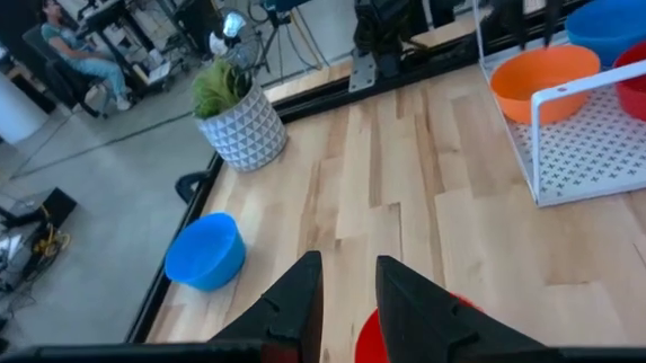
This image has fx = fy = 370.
The sideways and vertical offset from the gripper's axis to the red bowl seen at (642, 97) is 328 millimeters right and 33 millimeters up.
The red bowl seen at (642, 97) sits 379 millimeters from the camera.
